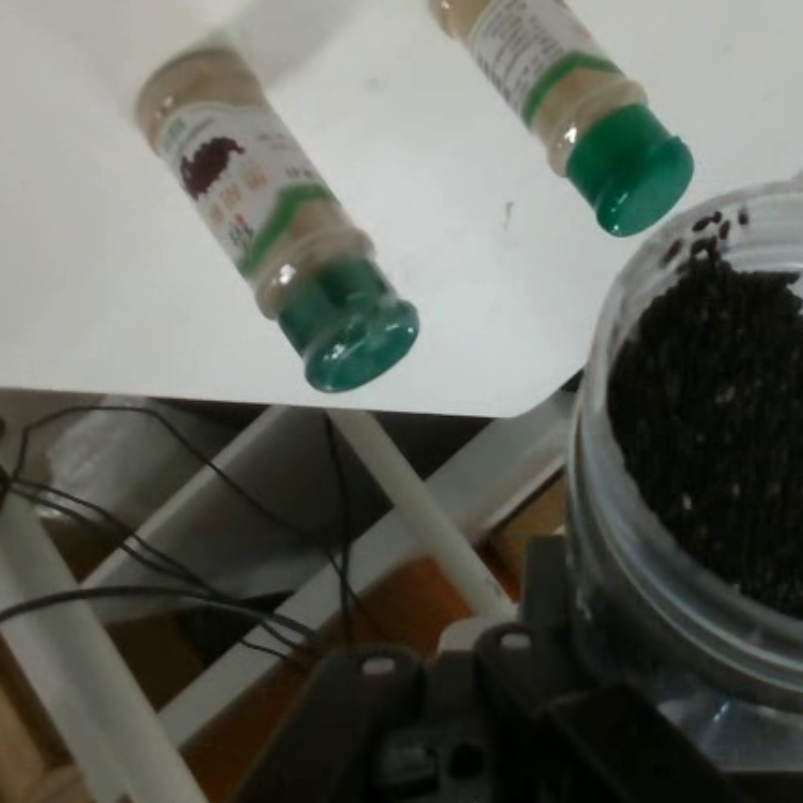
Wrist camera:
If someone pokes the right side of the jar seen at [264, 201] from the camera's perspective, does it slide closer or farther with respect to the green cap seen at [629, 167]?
farther
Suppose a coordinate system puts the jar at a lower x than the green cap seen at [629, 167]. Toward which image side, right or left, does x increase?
right
